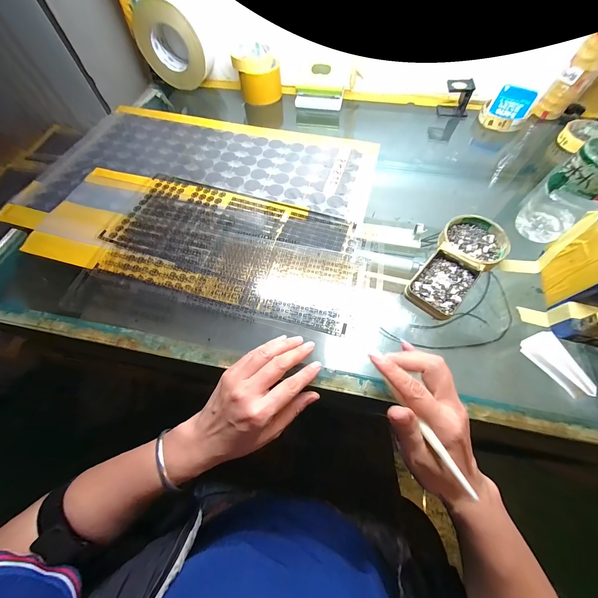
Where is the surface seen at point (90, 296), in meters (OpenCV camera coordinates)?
(-0.282, -0.003, 0.340)

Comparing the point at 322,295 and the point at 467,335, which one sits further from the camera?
the point at 467,335

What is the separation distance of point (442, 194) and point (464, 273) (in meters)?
0.437

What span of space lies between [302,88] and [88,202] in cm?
47.0

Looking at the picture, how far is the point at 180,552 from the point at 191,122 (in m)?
0.659

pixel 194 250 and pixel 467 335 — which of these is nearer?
pixel 194 250

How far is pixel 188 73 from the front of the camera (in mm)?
558

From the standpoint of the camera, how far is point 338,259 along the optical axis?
1.129 ft

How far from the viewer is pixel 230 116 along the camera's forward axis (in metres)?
0.645

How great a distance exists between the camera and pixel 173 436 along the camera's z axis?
9.91 inches

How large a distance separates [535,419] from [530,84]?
63.4cm

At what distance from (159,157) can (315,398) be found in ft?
1.665

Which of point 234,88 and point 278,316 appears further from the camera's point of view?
point 234,88

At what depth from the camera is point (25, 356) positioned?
49.6 cm

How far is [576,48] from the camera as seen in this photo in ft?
1.447

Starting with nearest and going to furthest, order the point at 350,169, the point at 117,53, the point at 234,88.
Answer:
the point at 350,169
the point at 234,88
the point at 117,53

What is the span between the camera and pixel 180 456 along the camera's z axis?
0.790 ft

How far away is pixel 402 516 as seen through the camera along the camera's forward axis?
0.424m

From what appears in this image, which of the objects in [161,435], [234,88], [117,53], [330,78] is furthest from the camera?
[117,53]

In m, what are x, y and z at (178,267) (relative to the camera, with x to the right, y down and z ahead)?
(-0.167, -0.043, 0.348)

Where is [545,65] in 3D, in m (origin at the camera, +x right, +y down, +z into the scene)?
(0.466, -0.441, 0.475)

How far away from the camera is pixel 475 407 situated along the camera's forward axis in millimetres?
268

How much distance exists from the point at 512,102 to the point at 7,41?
122.8cm
